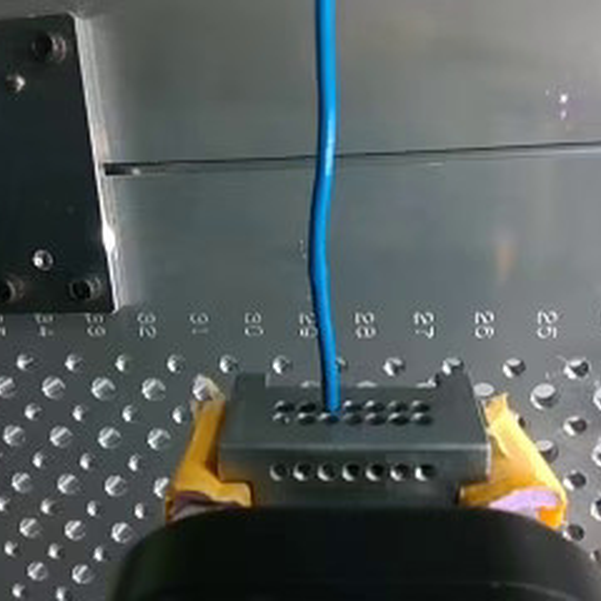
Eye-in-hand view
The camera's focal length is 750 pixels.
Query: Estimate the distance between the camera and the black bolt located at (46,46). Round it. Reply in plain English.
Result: The distance from the camera to the black bolt located at (46,46) is 25 cm.
